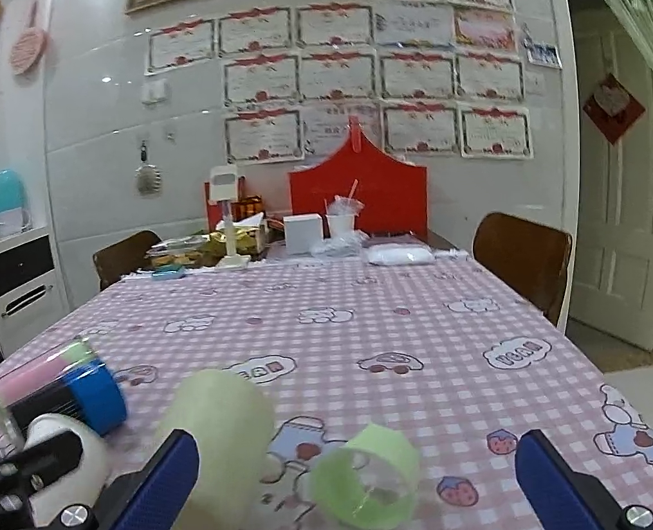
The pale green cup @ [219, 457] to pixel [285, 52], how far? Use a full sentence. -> The real-world distance between the pale green cup @ [219, 457] and pixel [285, 52] is approximately 1385 mm.
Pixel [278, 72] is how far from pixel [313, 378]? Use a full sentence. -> Between pixel [313, 378] and pixel [278, 72], the distance is 1212 mm.
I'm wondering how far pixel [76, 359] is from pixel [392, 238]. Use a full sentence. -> The 3D distance between pixel [392, 238] and pixel [76, 359] comes to 883 mm.
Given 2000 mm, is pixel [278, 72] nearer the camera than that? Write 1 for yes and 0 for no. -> 1
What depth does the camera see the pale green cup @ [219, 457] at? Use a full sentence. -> In this image, the depth of the pale green cup @ [219, 457] is roughly 197 mm.
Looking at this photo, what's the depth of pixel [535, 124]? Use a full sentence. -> The z-distance from the camera to pixel [535, 124] is 1292 mm.
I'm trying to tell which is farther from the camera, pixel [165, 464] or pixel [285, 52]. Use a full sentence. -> Out of pixel [165, 464] and pixel [285, 52], the one further from the camera is pixel [285, 52].
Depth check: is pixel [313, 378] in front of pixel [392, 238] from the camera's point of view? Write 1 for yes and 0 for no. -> 1
